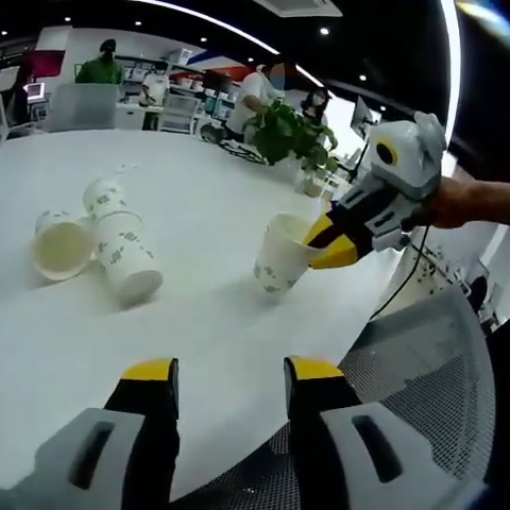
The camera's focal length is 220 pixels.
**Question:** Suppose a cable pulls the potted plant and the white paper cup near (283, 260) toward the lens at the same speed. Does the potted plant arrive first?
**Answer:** no

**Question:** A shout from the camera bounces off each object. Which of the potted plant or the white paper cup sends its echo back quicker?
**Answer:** the white paper cup

